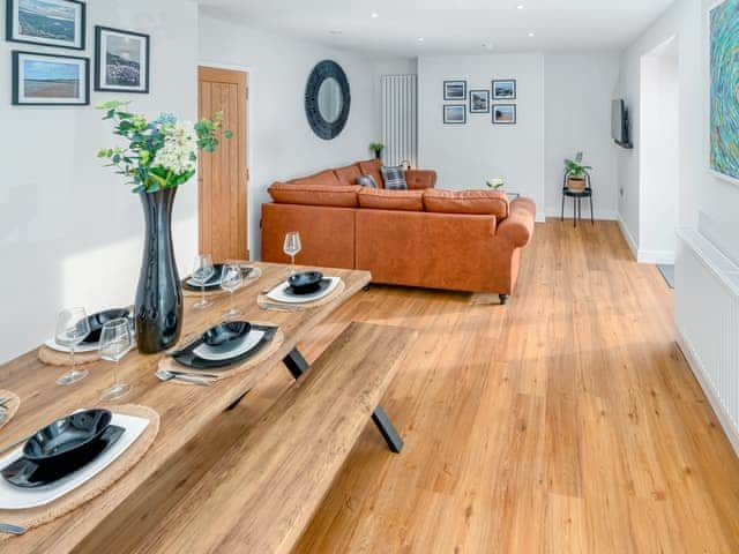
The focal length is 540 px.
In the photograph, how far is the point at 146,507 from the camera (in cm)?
211

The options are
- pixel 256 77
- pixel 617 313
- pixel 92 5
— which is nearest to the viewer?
pixel 92 5

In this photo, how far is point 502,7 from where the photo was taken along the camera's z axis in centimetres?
464

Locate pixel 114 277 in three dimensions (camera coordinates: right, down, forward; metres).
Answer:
(-1.82, 0.00, 3.86)

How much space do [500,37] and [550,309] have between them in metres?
3.65

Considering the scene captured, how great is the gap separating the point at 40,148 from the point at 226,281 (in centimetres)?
189

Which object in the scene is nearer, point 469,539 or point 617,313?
point 469,539

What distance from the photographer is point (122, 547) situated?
190cm

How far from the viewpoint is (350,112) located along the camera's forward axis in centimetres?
809

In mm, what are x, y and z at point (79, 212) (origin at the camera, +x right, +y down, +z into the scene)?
(-1870, -413, 3479)

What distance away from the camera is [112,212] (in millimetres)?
3746

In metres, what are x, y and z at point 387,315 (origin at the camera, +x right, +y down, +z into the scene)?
(0.14, 0.31, 4.32)

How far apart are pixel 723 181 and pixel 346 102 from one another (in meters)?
5.85

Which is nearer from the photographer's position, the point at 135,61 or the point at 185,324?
the point at 185,324

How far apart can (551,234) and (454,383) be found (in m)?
4.74

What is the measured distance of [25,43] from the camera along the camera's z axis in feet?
9.88

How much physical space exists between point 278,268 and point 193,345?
102 centimetres

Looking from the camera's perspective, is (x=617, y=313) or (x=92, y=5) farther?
(x=617, y=313)

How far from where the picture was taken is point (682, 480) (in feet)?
7.25

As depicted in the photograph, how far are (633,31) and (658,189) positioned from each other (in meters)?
1.78

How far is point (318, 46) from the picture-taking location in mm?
6871

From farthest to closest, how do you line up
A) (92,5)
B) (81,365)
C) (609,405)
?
(92,5)
(609,405)
(81,365)

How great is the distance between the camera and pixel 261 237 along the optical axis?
5320 mm
